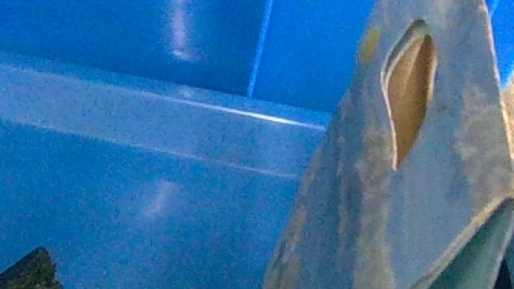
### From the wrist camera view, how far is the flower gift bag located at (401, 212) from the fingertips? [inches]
0.8 in from the fingertips.

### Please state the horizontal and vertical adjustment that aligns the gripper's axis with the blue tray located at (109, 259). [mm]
You'd move 75 mm left and 111 mm down.

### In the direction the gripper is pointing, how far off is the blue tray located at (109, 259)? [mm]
Still 124 mm.

